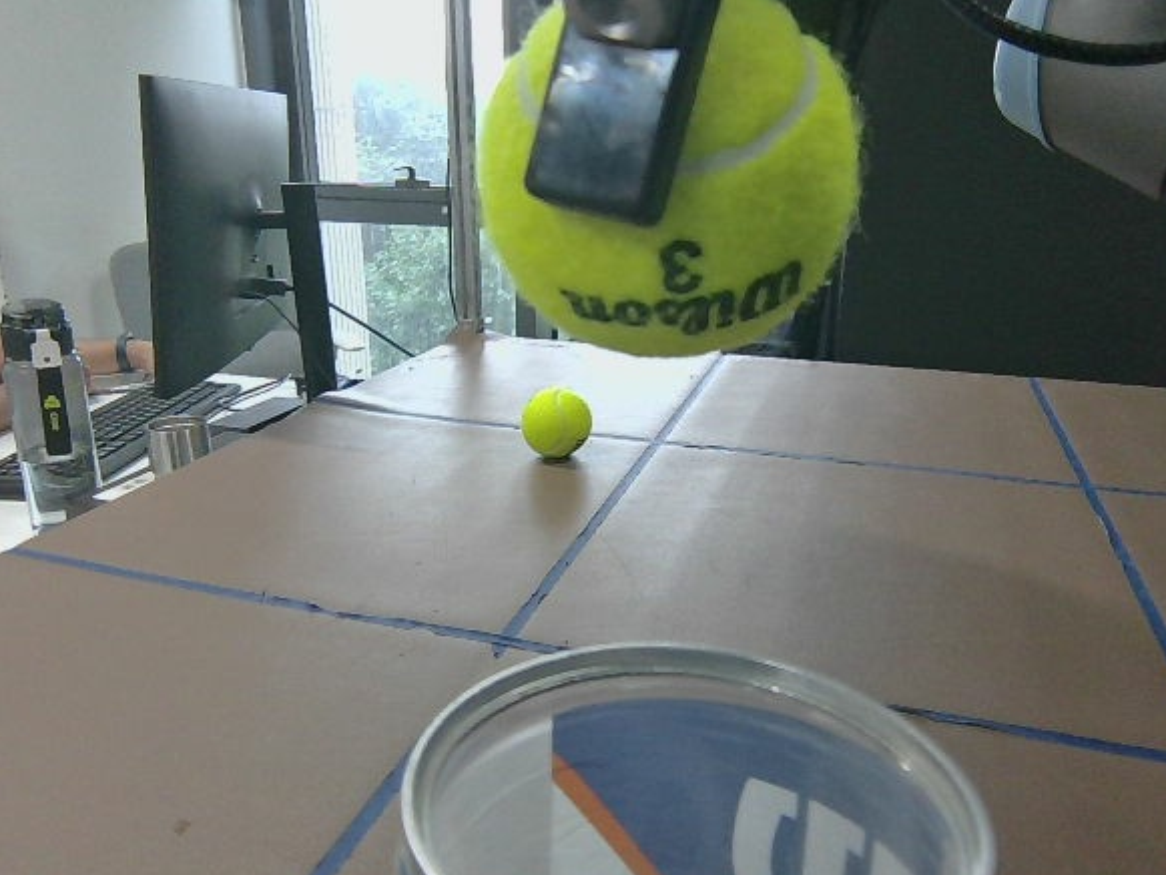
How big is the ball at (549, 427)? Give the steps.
True span ≈ 6.7 cm
Endpoints: (531, 447), (580, 397)
Span in the image = √((580 − 531)² + (447 − 397)²) = 70 px
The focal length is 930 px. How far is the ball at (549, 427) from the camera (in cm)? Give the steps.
Depth = focal length × true span ÷ span in the image = 930 × 6.7 ÷ 70 = 89.0 cm
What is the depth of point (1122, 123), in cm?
35.1
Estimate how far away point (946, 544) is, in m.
0.723
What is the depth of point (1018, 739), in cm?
49.2
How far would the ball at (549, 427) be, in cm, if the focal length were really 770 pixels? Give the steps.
Depth = focal length × true span ÷ span in the image = 770 × 6.7 ÷ 70 = 73.7 cm
